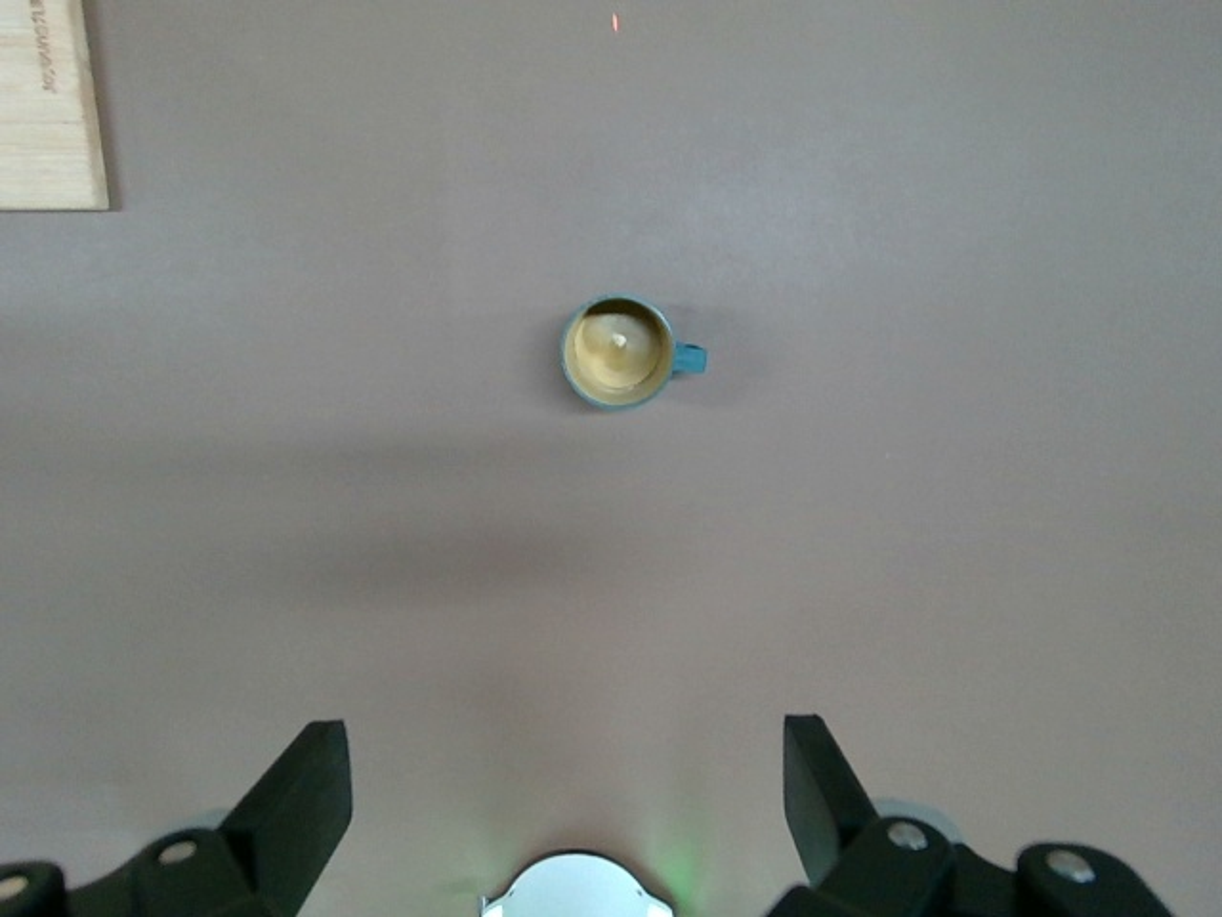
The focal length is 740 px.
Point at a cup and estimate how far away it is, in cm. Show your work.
Location: (621, 354)
Edges: (568, 377), (670, 324)
Size in the image = √((670 - 568)² + (377 - 324)²) = 115 px
Real size ≈ 9.4 cm
Distance from the camera = focal length × real size / size in the image = 740 × 9.4 / 115 = 60.5 cm
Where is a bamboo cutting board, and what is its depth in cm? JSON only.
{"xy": [52, 170], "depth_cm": 59.8}
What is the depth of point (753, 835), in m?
0.717
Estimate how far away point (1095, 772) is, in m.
0.693
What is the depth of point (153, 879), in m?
0.098
